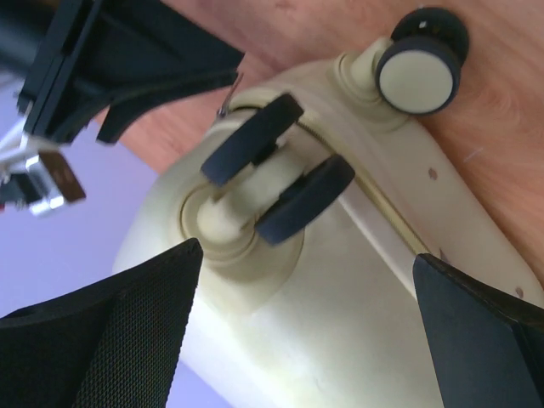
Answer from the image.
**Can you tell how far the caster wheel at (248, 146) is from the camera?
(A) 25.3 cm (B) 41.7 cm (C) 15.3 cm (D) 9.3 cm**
(C)

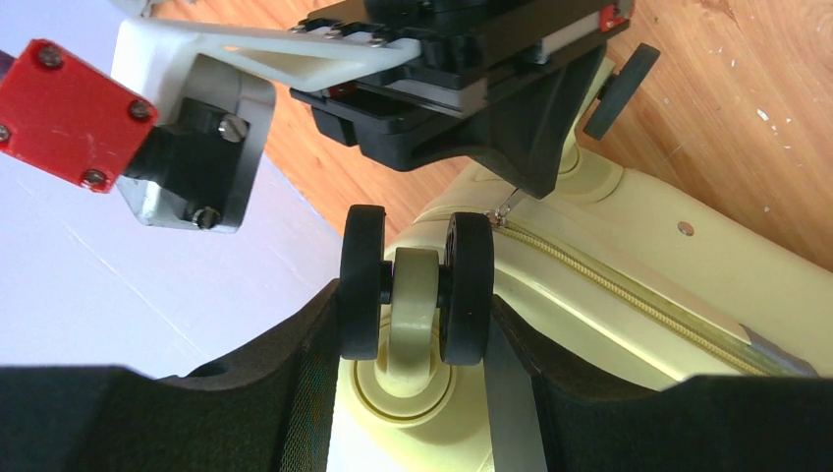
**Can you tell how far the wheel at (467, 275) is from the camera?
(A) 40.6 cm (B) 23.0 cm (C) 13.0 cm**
(C)

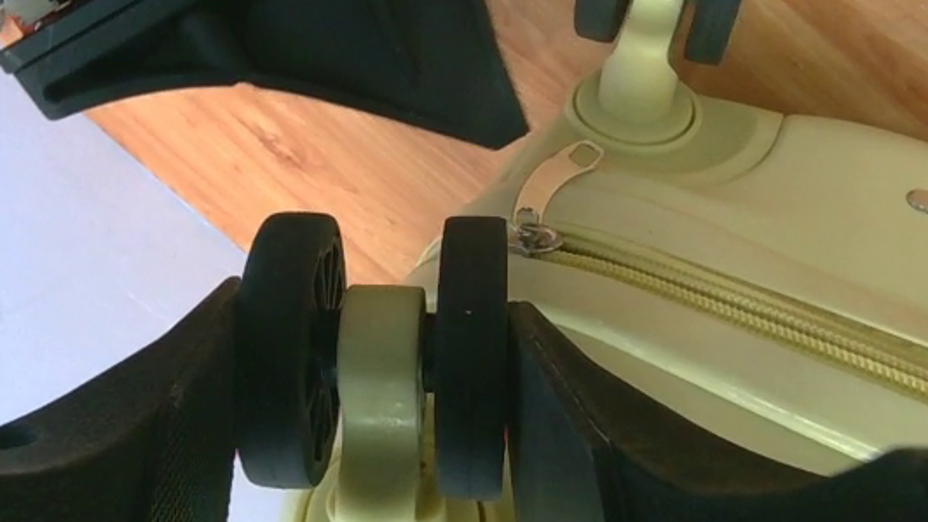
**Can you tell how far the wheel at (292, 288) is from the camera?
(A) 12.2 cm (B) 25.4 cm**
(A)

